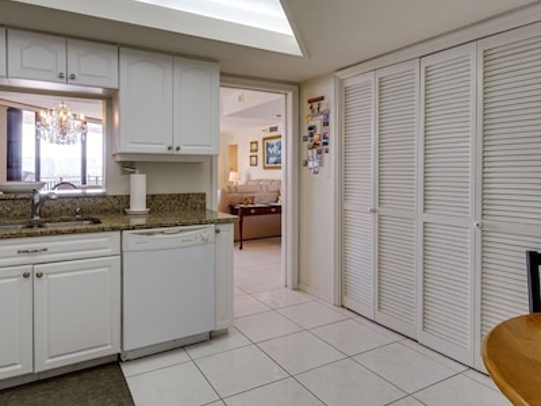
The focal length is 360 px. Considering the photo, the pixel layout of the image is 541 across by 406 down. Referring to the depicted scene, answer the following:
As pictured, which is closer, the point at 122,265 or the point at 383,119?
the point at 122,265

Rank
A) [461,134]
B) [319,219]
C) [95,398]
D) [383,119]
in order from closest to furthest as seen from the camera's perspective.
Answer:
1. [95,398]
2. [461,134]
3. [383,119]
4. [319,219]

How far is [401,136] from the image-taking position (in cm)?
274

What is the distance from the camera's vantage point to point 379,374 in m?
2.32

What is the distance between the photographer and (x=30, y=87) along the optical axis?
237 centimetres

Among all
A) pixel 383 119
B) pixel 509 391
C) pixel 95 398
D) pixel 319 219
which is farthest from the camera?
pixel 319 219

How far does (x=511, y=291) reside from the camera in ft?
7.23

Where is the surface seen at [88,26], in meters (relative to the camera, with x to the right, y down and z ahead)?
(-1.13, -1.09, 2.05)

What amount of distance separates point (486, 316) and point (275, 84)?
8.43 ft

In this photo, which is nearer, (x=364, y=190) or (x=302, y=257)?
(x=364, y=190)

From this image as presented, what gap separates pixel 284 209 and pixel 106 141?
189 centimetres

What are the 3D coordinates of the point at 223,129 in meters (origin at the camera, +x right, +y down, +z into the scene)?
(-1.21, -1.91, 8.87)

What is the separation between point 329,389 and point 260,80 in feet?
8.65

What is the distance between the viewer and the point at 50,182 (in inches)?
105

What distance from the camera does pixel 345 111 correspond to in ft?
10.6

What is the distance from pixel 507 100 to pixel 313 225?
1.98 m

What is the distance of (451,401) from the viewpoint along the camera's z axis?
2078 mm

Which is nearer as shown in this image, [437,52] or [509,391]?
[509,391]

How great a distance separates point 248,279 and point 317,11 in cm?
298

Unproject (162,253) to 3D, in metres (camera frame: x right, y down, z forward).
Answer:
(-0.73, 0.33, 2.40)

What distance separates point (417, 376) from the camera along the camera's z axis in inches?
90.7

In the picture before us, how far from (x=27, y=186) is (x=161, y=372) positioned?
150cm

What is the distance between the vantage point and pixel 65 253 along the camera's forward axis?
2074 mm
